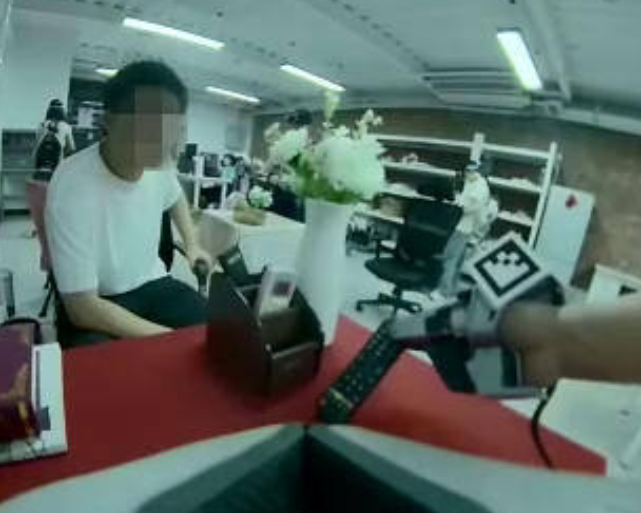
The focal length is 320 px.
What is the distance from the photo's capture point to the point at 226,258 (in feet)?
1.39

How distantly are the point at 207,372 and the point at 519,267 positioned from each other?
15.64 inches

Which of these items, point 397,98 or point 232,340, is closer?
point 232,340

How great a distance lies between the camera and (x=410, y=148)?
485.3 centimetres

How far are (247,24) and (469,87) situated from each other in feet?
9.97

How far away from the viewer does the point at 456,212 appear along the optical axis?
7.992ft

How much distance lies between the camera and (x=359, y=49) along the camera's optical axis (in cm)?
387.2

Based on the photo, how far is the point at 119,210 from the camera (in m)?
0.80

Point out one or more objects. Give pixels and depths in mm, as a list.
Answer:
- remote (357, 374): 362 mm
- box (262, 336): 371 mm

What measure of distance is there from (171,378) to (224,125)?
18.604 ft

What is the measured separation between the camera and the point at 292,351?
392 millimetres

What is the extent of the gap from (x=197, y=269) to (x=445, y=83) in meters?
4.45

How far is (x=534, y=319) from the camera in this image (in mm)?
271

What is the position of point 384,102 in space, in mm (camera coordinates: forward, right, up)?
(5178, 1126, 2651)

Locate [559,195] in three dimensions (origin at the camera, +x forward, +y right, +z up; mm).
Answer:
(3311, 2846, 736)

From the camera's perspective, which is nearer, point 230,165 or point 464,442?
point 464,442

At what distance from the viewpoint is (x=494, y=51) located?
3098 mm

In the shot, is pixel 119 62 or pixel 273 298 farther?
pixel 119 62
